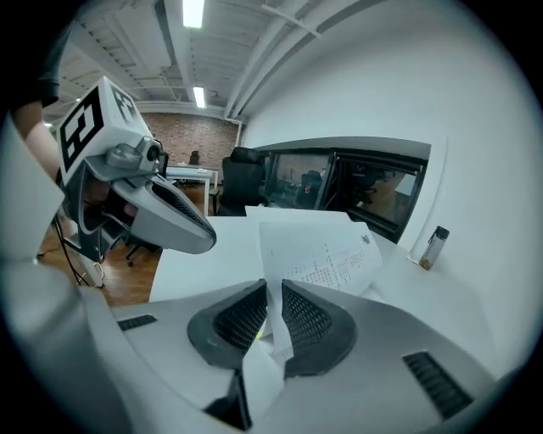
The distance from the camera to the surface at (281,192) is 2.37 m.
The depth at the surface at (250,197) is 1.53 m.
The camera's distance to the surface at (171,117) is greater than its distance to the surface at (308,177) by 0.82 m.
